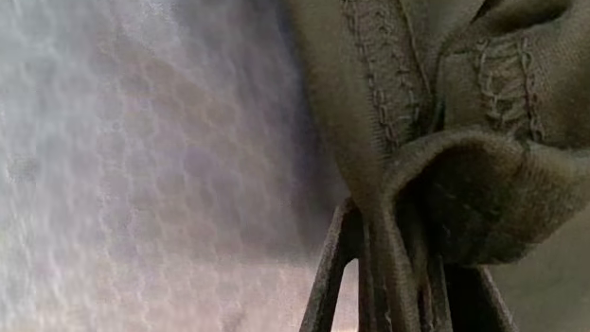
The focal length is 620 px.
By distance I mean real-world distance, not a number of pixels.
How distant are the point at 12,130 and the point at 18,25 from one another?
24 millimetres

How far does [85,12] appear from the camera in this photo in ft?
0.483

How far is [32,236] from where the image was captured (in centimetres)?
15.7

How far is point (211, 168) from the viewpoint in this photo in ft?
0.521

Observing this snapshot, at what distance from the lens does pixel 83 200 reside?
0.510ft

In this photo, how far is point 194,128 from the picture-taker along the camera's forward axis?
156mm

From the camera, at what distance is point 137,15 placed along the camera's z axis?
5.85 inches

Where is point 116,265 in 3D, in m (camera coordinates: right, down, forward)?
(-0.045, 0.026, 0.160)

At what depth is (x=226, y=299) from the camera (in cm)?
17.2

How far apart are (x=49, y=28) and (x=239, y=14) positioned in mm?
43

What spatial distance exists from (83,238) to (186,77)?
0.157ft

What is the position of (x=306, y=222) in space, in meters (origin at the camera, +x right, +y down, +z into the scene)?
(0.003, 0.016, 0.170)

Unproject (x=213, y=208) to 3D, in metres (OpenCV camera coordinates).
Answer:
(-0.021, 0.011, 0.162)

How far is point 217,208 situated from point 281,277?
0.029m

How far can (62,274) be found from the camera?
6.30 inches

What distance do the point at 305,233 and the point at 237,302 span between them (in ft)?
0.091

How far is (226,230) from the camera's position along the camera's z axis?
0.164 meters

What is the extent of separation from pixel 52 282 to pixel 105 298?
0.014 m
